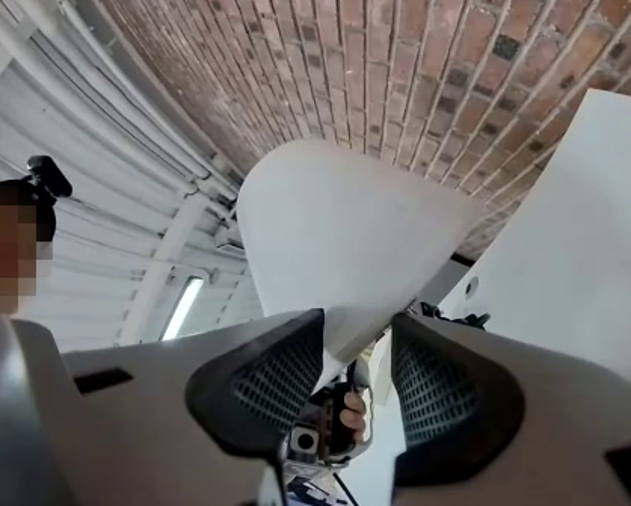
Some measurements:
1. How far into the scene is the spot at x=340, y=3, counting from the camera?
That's 27.3 centimetres.
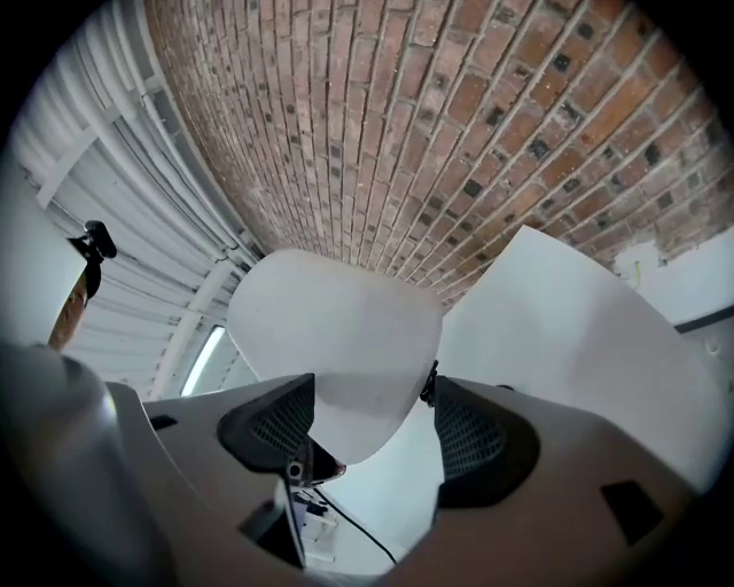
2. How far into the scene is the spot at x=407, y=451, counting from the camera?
That's 32.3 centimetres.
